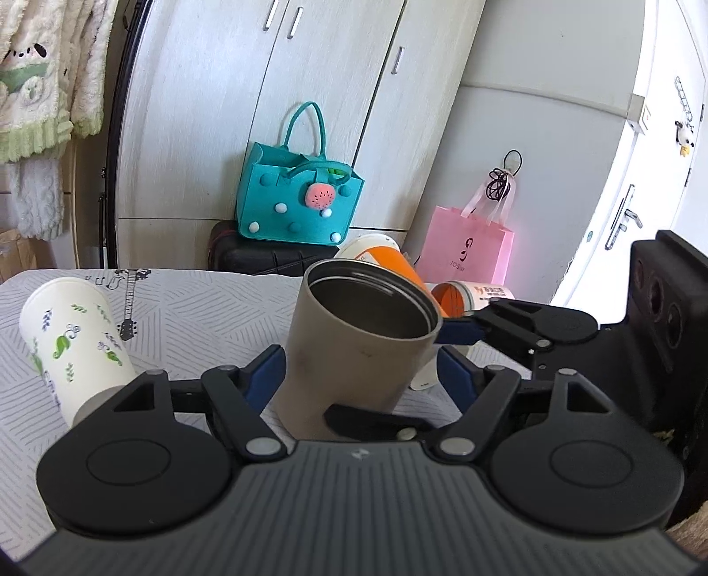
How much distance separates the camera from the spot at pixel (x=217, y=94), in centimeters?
around 68.5 cm
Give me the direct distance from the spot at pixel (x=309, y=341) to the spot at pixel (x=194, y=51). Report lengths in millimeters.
around 810 mm
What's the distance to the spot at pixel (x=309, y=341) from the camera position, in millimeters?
around 150 mm
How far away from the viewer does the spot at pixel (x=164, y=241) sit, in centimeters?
around 79.7 cm
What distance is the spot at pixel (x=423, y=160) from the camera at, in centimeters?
around 115.5 cm
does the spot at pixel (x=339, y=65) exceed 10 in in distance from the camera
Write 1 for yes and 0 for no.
1
